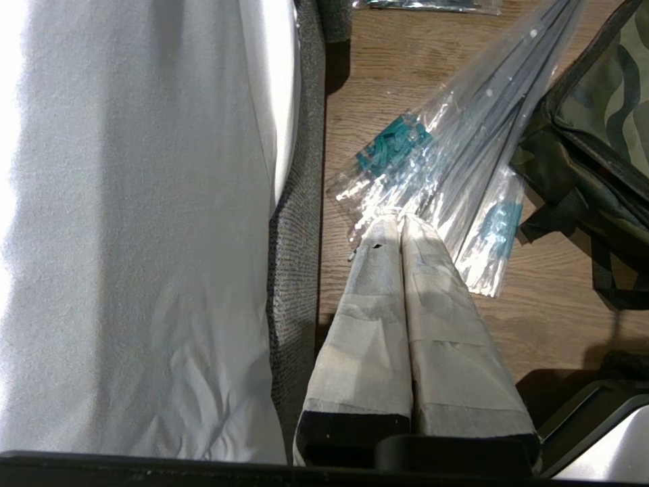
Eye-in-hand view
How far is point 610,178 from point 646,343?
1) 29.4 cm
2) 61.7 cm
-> 1
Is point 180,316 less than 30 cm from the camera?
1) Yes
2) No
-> 1
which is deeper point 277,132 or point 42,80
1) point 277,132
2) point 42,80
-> 1
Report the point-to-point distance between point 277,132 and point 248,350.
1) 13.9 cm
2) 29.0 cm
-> 1
